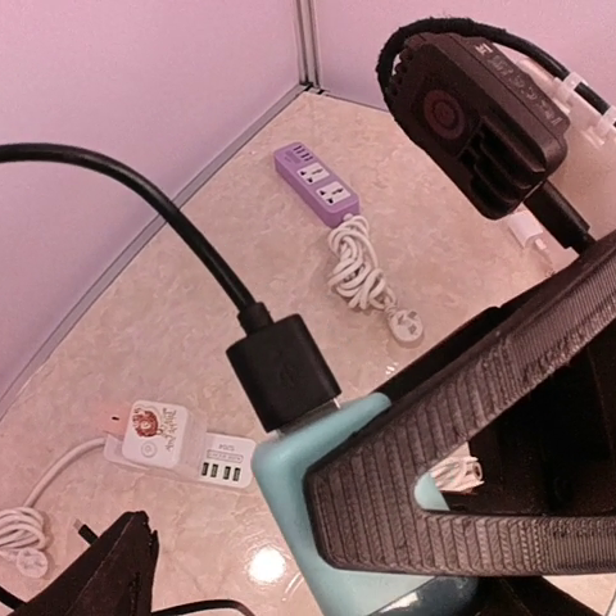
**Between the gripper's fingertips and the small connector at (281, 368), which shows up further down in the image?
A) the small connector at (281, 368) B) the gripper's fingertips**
B

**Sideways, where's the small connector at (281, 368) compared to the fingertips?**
2 millimeters left.

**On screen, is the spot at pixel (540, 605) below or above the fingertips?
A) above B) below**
B

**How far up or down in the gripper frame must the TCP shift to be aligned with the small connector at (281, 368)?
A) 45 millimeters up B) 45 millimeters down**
A

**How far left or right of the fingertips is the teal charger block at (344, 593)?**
8 millimeters right.

